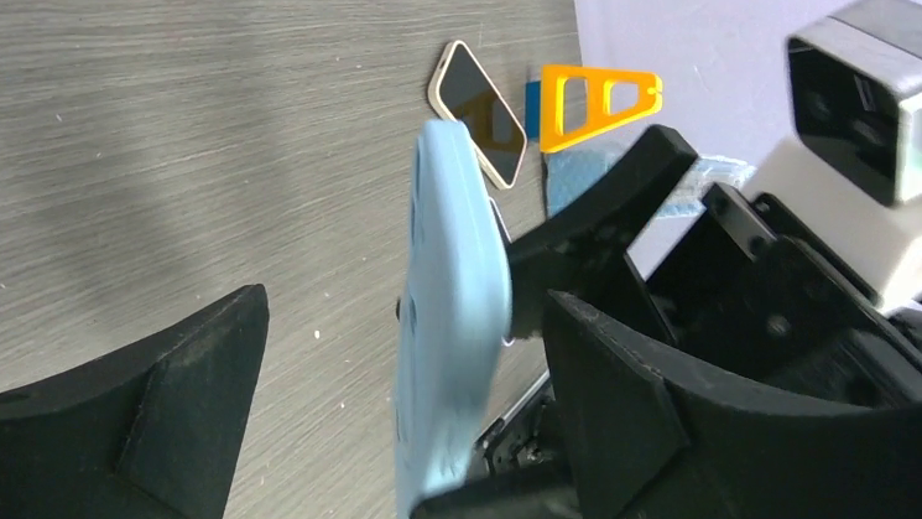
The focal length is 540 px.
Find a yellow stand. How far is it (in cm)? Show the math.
Pixel: (556, 74)
Edges: (541, 109), (660, 109)
Size in the image = 660 − 541 = 119 px
Physical size ≈ 12.4 cm
Distance from the camera = focal length × physical size ÷ size in the image = 540 × 12.4 ÷ 119 = 56.3 cm
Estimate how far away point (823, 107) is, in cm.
14.5
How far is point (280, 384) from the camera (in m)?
0.366
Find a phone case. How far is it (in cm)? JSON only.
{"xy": [457, 279], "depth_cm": 10.7}
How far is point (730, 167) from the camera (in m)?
0.546
